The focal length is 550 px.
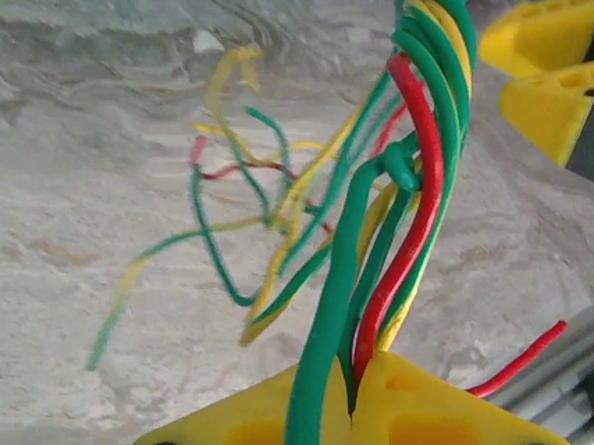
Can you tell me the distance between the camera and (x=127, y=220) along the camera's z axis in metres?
0.332

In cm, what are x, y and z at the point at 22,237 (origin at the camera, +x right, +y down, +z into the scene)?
(-14.7, 0.7, 30.7)

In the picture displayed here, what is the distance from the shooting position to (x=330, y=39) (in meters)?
0.425

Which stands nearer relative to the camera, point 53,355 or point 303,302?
point 53,355

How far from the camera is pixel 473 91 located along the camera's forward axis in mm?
483

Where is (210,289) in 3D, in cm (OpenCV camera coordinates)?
(-5.2, 4.1, 34.5)

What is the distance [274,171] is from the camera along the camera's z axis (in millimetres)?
380

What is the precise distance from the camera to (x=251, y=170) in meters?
0.373

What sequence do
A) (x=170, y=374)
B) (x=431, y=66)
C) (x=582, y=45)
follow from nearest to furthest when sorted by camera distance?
1. (x=431, y=66)
2. (x=582, y=45)
3. (x=170, y=374)

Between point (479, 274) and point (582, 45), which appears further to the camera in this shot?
point (479, 274)

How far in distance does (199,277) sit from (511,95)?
0.212 metres

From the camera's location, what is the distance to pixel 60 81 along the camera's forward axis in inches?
13.04

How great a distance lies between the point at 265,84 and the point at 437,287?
0.661 feet

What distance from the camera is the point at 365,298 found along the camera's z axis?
83 millimetres

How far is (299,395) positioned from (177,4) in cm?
36.3

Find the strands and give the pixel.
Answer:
(426, 127)

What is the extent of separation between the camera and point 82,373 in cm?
30.6

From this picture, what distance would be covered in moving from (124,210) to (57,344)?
8.1cm
